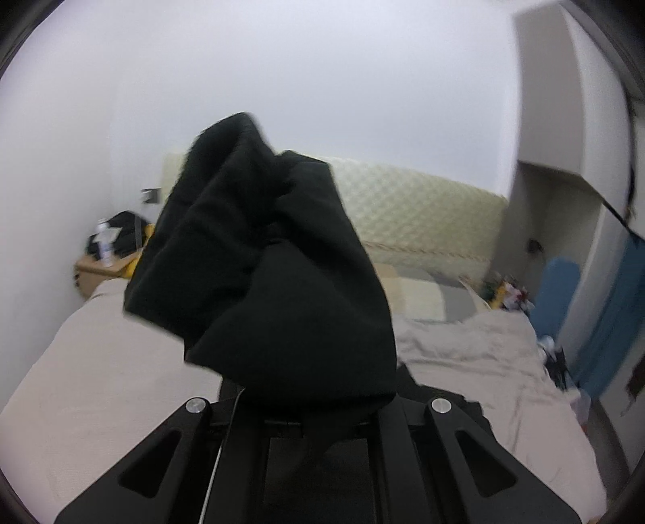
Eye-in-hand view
Prompt: Does the surface at (414, 412) or the surface at (477, 322) sit farther from the camera?
Response: the surface at (477, 322)

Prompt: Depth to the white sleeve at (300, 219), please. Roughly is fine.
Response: I can't see the white sleeve here.

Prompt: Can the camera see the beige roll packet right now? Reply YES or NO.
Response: NO

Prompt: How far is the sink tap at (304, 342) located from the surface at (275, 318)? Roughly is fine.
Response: I can't answer that: there isn't a sink tap in the photo.

Prompt: Depth of the bunched black sleeve at (262, 274) from the viewer? Roughly is fine.
Response: about 80 millimetres

